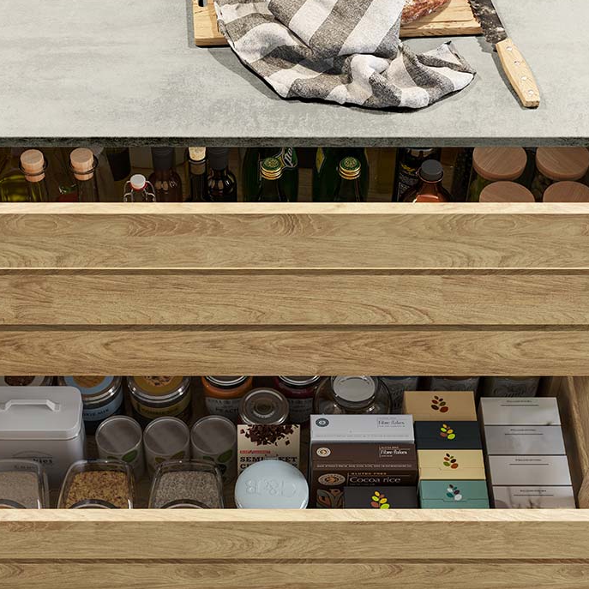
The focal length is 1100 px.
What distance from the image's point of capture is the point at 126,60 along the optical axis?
52.9 inches

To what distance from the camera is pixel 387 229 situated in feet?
4.17

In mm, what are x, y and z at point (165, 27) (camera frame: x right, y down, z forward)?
(-163, -335, 1387)

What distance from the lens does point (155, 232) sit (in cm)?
127

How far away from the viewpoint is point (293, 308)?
4.53ft

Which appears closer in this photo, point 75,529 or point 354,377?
point 75,529

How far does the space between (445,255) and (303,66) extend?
0.28m

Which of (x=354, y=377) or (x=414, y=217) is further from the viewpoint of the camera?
(x=354, y=377)

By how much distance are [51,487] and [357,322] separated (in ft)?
1.86

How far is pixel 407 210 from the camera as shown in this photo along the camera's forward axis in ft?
4.11

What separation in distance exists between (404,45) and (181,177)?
0.36 m

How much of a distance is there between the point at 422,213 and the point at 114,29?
1.51ft

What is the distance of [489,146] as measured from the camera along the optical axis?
1.29 m

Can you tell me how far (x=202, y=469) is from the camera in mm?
1601

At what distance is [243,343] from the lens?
4.71 feet

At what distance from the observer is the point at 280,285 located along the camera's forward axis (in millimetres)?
1350

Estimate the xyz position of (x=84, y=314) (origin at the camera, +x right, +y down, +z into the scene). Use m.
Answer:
(-0.26, 0.02, 1.38)

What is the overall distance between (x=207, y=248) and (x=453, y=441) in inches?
19.7

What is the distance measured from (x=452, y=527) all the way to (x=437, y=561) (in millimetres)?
92

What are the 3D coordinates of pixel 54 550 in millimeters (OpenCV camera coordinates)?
(-310, 331, 1406)

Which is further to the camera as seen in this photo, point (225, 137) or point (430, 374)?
point (430, 374)
